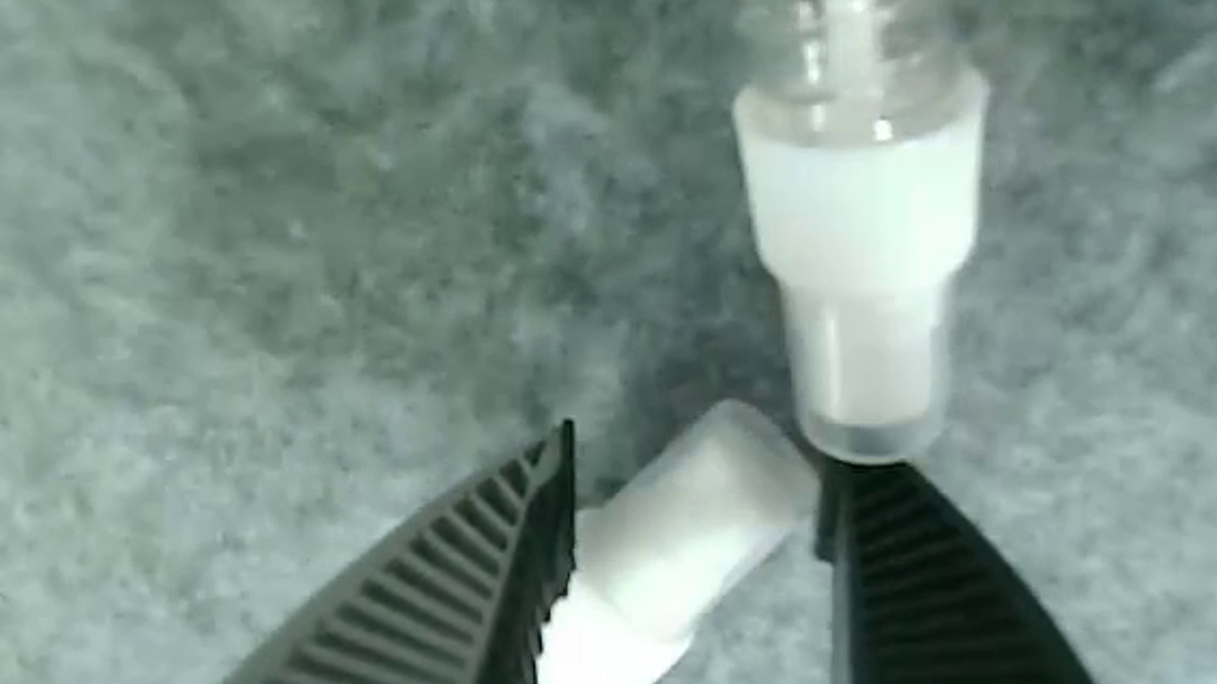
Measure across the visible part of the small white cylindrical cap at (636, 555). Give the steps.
Actual size ≈ 2.2 cm
Endpoints: (588, 507), (700, 618)
Size in the image = √((700 − 588)² + (618 − 507)²) = 158 px
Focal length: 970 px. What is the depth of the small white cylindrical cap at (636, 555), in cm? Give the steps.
Distance = focal length × actual size / size in the image = 970 × 2.2 / 158 = 13.5 cm
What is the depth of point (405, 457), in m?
0.141
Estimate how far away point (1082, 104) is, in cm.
11.5
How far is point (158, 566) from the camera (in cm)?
15.1
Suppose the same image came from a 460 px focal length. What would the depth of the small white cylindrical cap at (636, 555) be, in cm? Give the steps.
Distance = focal length × actual size / size in the image = 460 × 2.2 / 158 = 6.4 cm
